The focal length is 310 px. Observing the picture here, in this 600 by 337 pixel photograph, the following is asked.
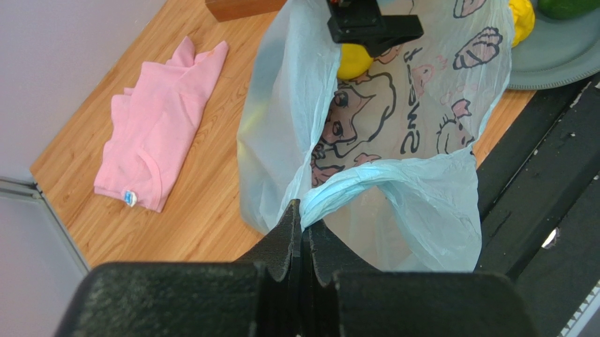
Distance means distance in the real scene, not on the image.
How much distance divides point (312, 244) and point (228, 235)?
391mm

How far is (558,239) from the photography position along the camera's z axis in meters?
0.329

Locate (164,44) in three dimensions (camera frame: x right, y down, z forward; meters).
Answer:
(-0.290, -0.264, 0.628)

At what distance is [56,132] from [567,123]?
0.907 m

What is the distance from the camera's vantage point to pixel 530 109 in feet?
1.249

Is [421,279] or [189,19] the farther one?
[189,19]

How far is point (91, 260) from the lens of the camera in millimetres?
531

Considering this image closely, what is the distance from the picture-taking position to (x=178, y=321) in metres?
0.031

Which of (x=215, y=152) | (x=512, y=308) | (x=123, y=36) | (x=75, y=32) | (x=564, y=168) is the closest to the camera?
(x=512, y=308)

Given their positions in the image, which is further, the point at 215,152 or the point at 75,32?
the point at 75,32

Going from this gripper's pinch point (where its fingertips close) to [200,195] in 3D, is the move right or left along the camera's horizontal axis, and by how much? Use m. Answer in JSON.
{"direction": "left", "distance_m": 0.169}

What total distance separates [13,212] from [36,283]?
19.1 cm

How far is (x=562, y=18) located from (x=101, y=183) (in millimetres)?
742

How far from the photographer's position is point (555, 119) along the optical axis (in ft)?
1.211

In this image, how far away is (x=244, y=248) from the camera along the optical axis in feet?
1.464

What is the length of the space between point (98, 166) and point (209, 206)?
0.916ft

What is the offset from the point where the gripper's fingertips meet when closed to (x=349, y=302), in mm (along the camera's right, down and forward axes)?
(6, -4, -116)

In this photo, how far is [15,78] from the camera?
556 millimetres

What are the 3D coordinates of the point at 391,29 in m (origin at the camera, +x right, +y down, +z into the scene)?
(0.081, -0.132, 0.280)

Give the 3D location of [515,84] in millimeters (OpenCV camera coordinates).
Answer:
(262, -108, 372)

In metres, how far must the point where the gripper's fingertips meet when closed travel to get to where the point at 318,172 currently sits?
0.292

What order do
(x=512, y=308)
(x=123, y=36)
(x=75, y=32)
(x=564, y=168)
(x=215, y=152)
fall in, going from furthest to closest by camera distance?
(x=123, y=36) → (x=75, y=32) → (x=215, y=152) → (x=564, y=168) → (x=512, y=308)

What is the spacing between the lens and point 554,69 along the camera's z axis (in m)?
0.368

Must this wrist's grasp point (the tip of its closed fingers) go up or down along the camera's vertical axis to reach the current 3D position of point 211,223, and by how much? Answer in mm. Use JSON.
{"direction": "down", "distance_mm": 63}

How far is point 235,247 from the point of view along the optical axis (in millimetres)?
451

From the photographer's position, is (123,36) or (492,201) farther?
(123,36)
